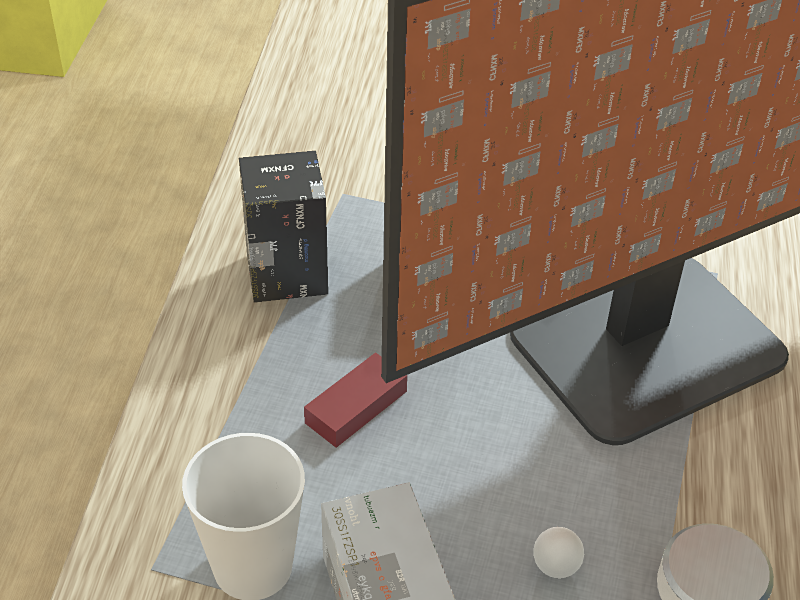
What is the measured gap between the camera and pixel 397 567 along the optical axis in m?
0.929

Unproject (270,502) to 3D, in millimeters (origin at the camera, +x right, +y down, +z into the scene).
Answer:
(-102, 160, 1003)

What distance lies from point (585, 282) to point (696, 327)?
188 millimetres

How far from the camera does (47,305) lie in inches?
81.51

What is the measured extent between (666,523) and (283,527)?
0.331m

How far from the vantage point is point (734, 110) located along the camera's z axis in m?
1.010

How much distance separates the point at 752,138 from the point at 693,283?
22.3 cm

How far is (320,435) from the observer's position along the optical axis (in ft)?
3.634

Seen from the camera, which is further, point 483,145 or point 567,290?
point 567,290

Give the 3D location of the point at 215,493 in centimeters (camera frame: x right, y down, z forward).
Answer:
(-14.3, 14.9, 98.4)

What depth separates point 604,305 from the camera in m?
1.214

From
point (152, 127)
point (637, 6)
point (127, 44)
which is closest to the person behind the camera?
point (637, 6)

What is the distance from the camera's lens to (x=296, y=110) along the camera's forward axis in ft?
4.718

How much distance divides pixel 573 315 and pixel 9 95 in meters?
1.616

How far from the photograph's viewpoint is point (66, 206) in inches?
88.27

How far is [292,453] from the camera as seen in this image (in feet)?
3.122

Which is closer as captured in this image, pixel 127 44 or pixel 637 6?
pixel 637 6
